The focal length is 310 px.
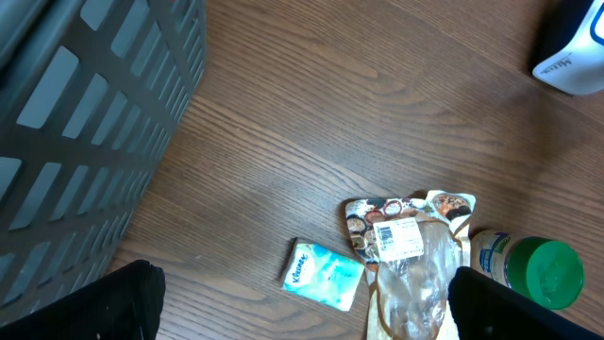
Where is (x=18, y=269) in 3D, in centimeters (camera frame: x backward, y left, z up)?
(-13.2, 12.4, -4.3)

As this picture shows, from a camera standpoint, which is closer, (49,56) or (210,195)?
(49,56)

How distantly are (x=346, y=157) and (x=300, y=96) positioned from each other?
8.6cm

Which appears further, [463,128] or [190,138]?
[463,128]

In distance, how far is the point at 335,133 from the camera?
0.35 meters

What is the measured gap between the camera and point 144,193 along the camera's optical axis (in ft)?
1.03

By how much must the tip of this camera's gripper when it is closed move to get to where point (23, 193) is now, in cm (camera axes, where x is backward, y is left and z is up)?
(-1.7, 10.3, 2.5)

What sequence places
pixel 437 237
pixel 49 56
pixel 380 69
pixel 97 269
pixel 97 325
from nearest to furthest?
pixel 97 325 < pixel 49 56 < pixel 97 269 < pixel 437 237 < pixel 380 69

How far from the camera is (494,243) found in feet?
1.09

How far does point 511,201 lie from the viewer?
386 mm

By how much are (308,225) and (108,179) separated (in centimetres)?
20.3

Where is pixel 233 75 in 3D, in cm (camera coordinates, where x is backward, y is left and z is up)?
(-33.6, 7.7, 10.5)

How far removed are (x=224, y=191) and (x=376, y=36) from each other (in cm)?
25.5

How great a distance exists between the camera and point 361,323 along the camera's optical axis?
1.127ft

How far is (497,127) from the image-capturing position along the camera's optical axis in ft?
1.28

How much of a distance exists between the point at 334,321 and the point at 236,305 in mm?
109

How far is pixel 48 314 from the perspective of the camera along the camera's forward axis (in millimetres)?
61

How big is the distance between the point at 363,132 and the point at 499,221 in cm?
20.8

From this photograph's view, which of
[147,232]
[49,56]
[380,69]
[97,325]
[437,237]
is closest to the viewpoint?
[97,325]

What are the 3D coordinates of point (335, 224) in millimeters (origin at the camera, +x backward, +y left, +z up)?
(-345, -36, -60)

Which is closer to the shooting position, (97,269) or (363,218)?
(97,269)

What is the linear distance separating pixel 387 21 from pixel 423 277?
302 millimetres

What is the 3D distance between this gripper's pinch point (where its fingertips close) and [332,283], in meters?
0.23

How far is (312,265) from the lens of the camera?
1.012 ft

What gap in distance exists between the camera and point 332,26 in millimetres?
360

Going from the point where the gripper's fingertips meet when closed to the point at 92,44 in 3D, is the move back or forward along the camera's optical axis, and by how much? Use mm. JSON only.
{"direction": "forward", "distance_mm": 19}

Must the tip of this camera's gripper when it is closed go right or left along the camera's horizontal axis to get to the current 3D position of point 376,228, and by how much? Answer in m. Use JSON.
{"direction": "right", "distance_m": 0.077}
